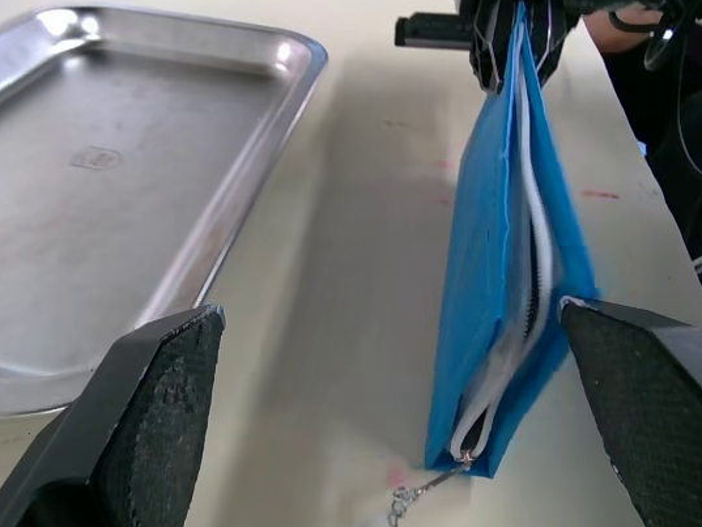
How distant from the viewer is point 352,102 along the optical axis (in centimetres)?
32.6

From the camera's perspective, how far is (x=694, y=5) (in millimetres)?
301

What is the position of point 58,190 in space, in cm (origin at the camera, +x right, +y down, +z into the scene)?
(-14.3, -3.6, 24.6)

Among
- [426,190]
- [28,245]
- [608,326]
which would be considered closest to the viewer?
[608,326]

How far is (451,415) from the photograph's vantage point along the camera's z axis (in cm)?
13.4

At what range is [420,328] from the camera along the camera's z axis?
7.69 inches

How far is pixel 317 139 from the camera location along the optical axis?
0.957 ft

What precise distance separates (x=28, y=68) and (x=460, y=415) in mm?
348

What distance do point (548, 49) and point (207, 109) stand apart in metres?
0.197

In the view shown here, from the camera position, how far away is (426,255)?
0.226 m

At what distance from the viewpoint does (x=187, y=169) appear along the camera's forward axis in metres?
0.264

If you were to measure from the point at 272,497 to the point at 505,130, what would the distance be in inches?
4.84

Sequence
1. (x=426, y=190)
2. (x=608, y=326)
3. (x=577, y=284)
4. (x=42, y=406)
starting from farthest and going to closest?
(x=426, y=190), (x=42, y=406), (x=577, y=284), (x=608, y=326)

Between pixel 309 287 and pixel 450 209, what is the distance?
0.087 meters

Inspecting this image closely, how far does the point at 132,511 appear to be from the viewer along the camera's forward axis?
0.062 m

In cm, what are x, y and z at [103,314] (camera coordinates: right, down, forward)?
(-9.4, 1.9, 19.2)

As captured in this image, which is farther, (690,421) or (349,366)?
(349,366)

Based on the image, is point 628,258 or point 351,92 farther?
point 351,92

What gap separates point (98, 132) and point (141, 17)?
4.85 inches

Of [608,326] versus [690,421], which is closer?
[690,421]

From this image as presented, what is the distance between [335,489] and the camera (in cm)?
15.2

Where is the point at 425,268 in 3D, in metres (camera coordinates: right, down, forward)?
(0.032, 0.002, 0.220)
